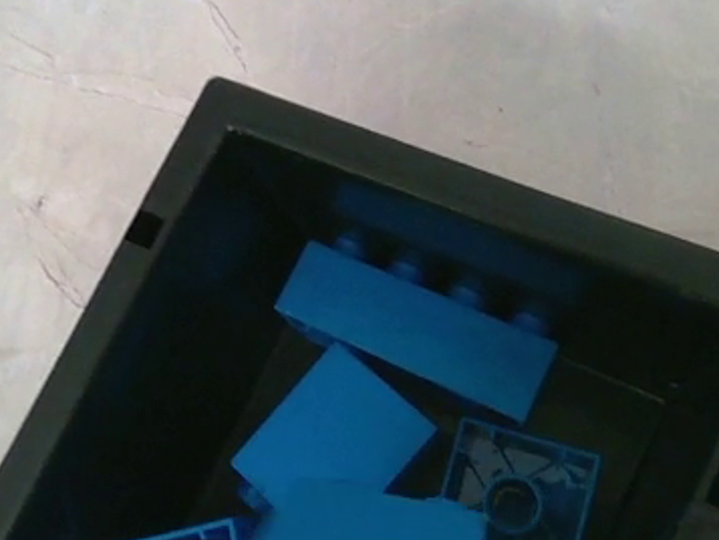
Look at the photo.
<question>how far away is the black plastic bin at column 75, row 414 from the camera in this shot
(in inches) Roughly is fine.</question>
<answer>The depth of the black plastic bin at column 75, row 414 is 6 inches.</answer>
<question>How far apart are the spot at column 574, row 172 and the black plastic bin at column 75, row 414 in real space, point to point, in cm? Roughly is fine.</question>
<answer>Between the spot at column 574, row 172 and the black plastic bin at column 75, row 414, the distance is 15 centimetres.</answer>
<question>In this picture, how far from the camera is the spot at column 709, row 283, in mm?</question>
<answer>The depth of the spot at column 709, row 283 is 132 millimetres.</answer>
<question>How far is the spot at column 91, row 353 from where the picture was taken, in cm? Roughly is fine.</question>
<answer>The spot at column 91, row 353 lies at roughly 15 centimetres from the camera.</answer>
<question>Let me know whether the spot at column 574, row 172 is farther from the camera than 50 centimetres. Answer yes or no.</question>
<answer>no</answer>
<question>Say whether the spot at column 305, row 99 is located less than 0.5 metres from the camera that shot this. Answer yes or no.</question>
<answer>yes</answer>
